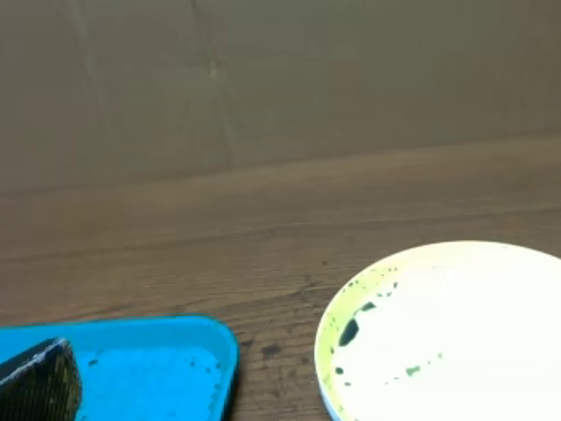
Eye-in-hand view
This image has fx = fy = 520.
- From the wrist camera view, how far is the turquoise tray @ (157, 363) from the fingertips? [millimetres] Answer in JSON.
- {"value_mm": 301}
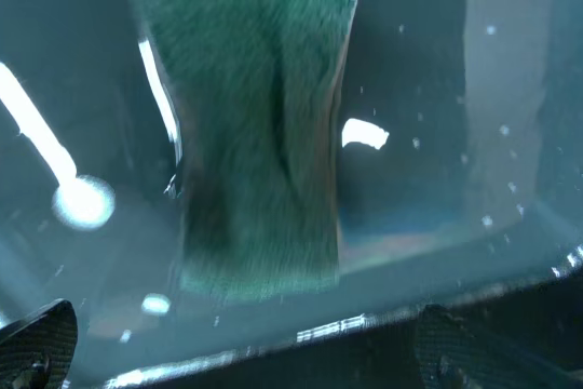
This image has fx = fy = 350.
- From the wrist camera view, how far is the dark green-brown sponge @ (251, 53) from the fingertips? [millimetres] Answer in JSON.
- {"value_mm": 73}
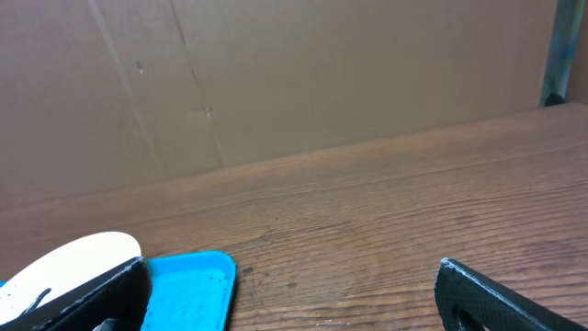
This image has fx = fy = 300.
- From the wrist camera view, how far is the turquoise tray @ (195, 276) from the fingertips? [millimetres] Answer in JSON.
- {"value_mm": 306}
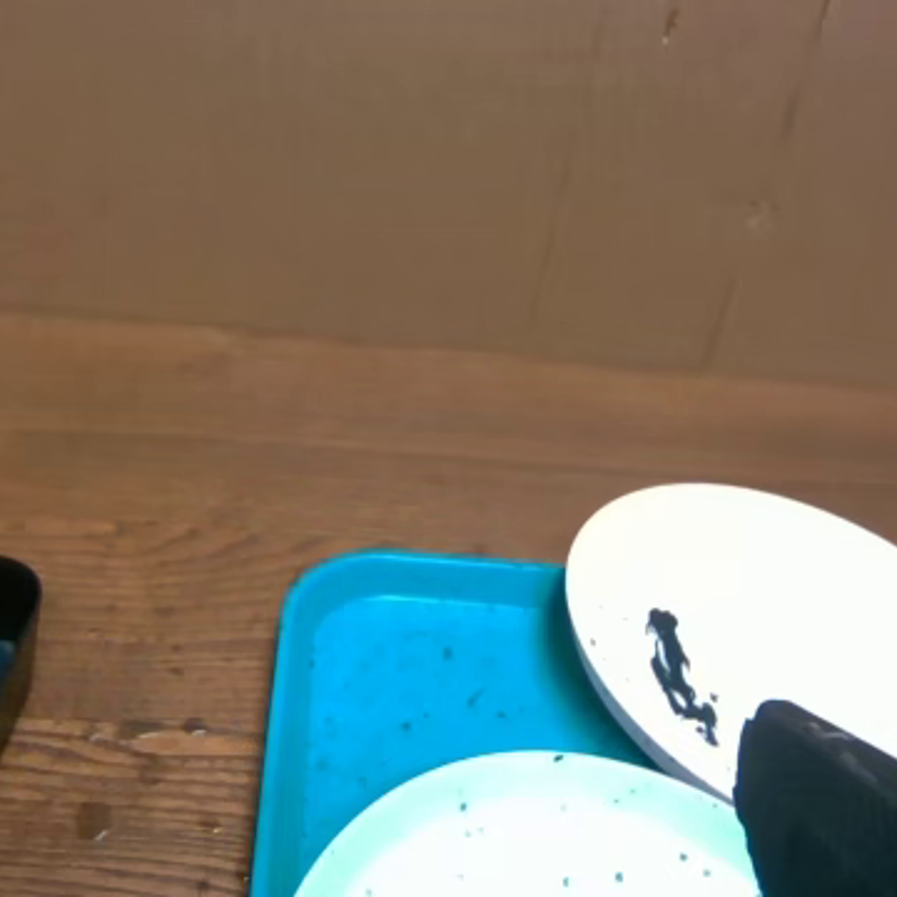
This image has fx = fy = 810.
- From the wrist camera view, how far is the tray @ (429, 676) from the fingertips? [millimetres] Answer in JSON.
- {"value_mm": 238}
